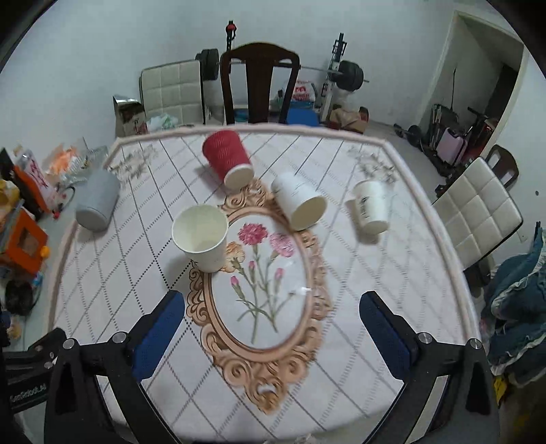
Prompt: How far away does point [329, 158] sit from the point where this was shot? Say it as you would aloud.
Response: four hundred ninety-six millimetres

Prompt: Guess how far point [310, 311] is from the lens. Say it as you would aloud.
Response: two hundred eighty-six millimetres

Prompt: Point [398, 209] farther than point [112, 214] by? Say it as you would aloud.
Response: seventy-five millimetres

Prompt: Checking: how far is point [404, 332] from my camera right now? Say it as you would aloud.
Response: seventy millimetres

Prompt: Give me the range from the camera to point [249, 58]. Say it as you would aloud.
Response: eight hundred one millimetres

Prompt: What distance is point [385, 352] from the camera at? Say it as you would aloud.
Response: seventy-seven millimetres

